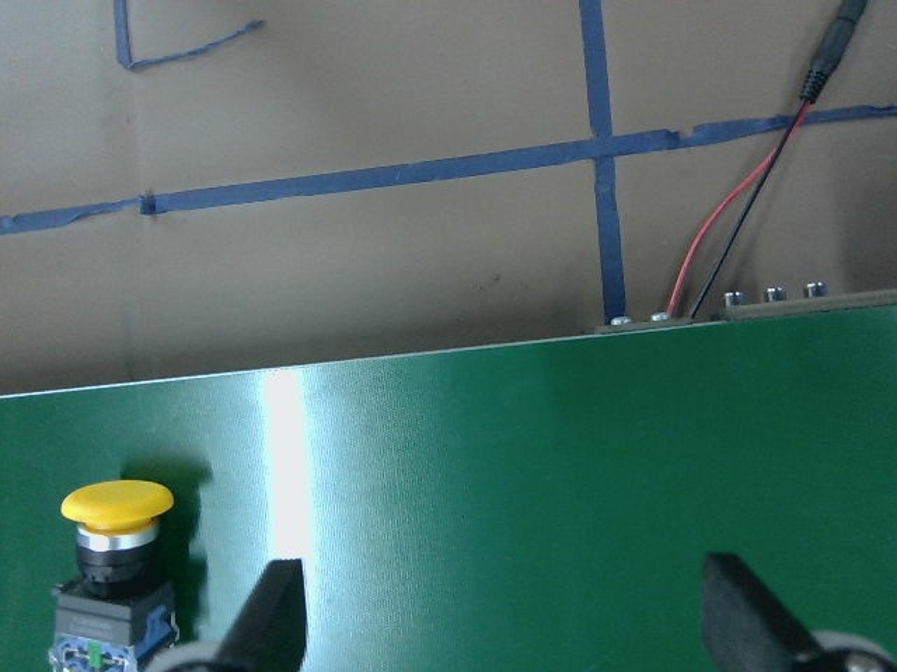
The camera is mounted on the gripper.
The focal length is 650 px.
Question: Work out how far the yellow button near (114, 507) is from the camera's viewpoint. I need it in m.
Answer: 0.255 m

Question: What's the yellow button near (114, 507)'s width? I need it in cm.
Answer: 2.3 cm

